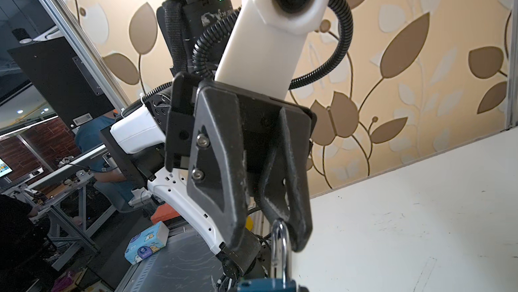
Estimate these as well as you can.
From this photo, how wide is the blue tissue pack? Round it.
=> roughly 4 inches
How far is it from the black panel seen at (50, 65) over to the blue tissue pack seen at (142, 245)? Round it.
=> approx 23 inches
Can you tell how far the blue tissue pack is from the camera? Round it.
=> Around 32 inches.
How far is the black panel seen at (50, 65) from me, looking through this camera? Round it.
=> Roughly 26 inches from the viewpoint.
